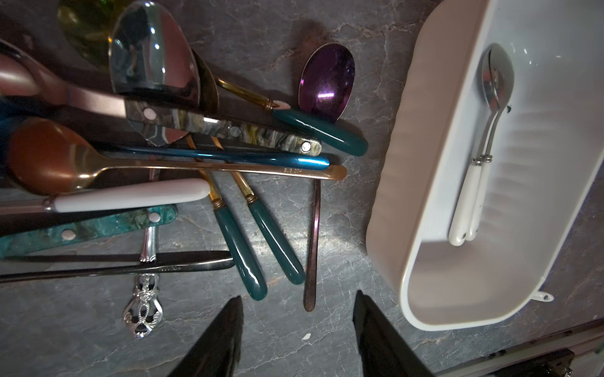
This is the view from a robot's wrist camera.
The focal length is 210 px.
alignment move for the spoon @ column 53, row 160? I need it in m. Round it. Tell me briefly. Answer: Move 0.13 m left and 0.05 m up to align with the spoon @ column 53, row 160.
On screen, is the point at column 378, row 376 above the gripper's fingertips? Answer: No.
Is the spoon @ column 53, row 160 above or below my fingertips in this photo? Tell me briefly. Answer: The spoon @ column 53, row 160 appears above the fingertips in the photo.
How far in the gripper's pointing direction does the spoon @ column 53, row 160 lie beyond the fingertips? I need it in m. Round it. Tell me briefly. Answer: 0.04 m forward.
